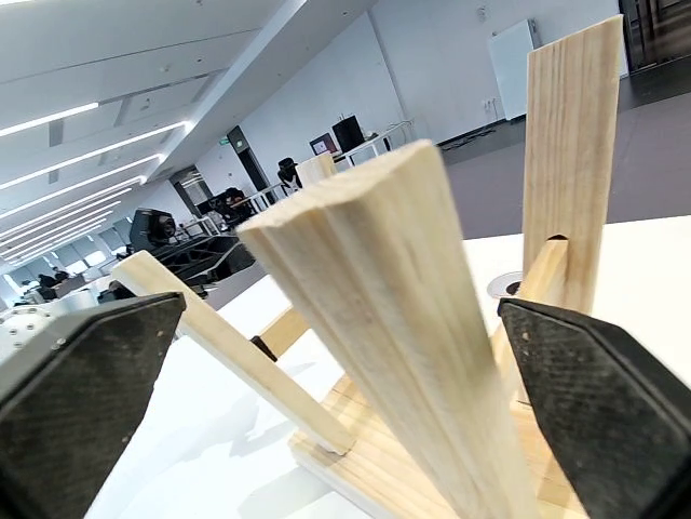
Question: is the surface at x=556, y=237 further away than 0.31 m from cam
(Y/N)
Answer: N

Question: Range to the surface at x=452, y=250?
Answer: The surface at x=452, y=250 lies at roughly 0.072 m from the camera.

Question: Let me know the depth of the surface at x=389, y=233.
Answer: Looking through the camera, the surface at x=389, y=233 is about 0.058 m away.

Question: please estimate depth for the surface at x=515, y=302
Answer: In this image, the depth of the surface at x=515, y=302 is roughly 0.090 m.

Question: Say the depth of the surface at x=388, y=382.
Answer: In this image, the depth of the surface at x=388, y=382 is roughly 0.081 m.

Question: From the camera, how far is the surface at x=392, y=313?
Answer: The depth of the surface at x=392, y=313 is 0.066 m.

